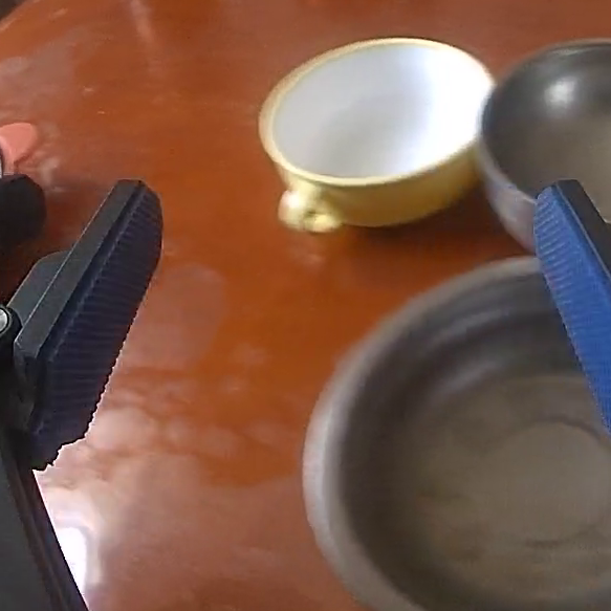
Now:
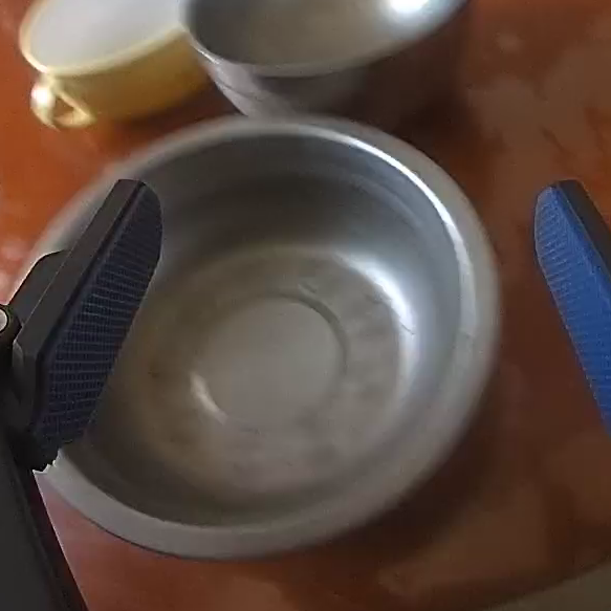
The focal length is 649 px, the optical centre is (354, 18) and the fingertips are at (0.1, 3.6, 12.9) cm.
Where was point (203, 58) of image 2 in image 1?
[494, 187]
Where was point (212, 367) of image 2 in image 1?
[492, 487]
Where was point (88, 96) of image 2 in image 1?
[344, 205]
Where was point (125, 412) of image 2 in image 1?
[407, 526]
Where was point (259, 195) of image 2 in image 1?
[539, 326]
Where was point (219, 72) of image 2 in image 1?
[504, 202]
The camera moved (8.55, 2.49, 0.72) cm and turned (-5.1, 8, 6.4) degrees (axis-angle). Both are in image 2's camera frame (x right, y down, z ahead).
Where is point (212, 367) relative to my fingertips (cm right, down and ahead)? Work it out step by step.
Match in image 1: (492, 487)
Lens distortion: too large to triangulate
Estimated depth ≈ 19.0 cm
Right of the camera ≈ -4.7 cm
Down from the camera ≈ 11.6 cm
From the fingertips = (right, down, depth) - fingertips = (-4.7, 11.6, 19.0) - (0.1, 3.6, 12.9) = (-4.8, 8.0, 6.1) cm
Would the fingertips close on that exact spot? no
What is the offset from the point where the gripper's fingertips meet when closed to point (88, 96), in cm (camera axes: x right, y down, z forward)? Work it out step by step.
Match in image 1: (344, 205)
Lens distortion: too large to triangulate
Estimated depth ≈ 27.4 cm
Right of the camera ≈ -12.0 cm
Down from the camera ≈ 3.5 cm
From the fingertips = (right, down, depth) - fingertips = (-12.0, 3.5, 27.4) - (0.1, 3.6, 12.9) = (-12.1, -0.1, 14.5) cm
Would the fingertips close on that exact spot? no
